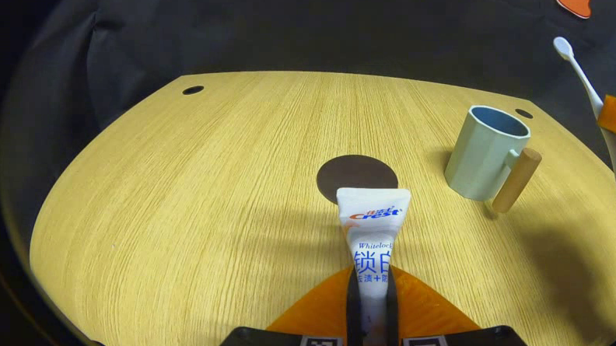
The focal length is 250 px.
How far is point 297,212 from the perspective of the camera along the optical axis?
0.263 m

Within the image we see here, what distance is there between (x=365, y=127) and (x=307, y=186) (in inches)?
7.35

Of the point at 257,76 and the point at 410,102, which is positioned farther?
the point at 257,76

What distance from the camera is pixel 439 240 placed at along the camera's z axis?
0.218 meters

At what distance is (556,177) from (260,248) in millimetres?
486

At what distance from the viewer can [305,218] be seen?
0.256m

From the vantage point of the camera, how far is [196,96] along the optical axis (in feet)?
1.812

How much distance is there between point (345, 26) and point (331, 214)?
573 mm

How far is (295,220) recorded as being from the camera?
25.3cm

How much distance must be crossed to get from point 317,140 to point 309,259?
8.55 inches

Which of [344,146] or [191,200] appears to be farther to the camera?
[344,146]

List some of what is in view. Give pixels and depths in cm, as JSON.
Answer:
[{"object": "counter", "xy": [184, 204], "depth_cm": 27.5}, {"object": "toothpaste", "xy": [371, 232], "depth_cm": 13.4}, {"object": "coaster", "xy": [356, 176], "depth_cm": 30.3}, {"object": "cup", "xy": [483, 152], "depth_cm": 20.9}]

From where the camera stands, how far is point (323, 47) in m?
0.609

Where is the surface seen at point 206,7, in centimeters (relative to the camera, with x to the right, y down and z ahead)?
(-33.5, -51.4, 52.1)

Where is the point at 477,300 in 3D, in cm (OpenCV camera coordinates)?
(14.1, 13.5, 15.7)

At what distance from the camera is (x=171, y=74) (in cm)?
70.0

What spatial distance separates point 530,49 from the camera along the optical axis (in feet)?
1.414

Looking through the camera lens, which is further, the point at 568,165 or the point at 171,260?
the point at 568,165
